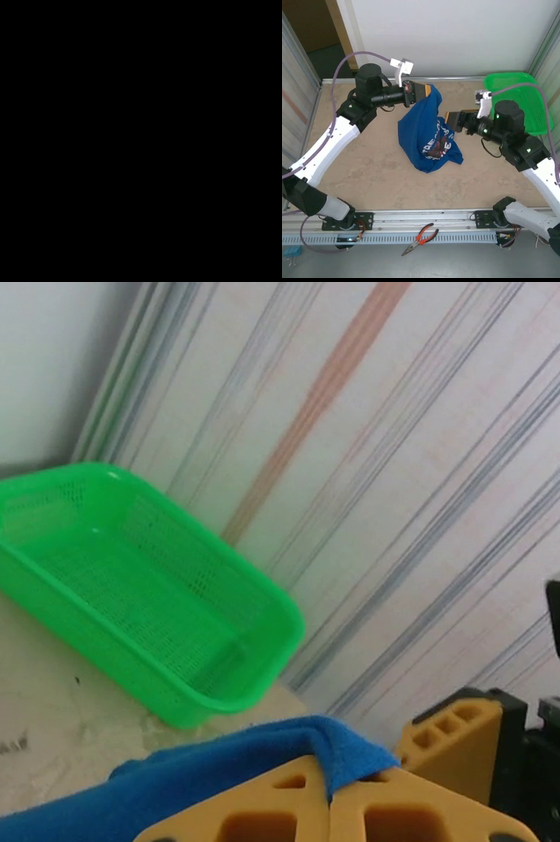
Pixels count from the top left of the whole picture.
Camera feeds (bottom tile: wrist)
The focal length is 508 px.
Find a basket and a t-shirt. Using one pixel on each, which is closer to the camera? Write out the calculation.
Basket: at (135, 595), depth ≈ 69.1 cm
T-shirt: at (349, 754), depth ≈ 8.1 cm
Compare the depths: 8.1 < 69.1
Closer: t-shirt
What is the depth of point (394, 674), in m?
0.756
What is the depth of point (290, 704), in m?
0.723
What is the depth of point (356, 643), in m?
0.759
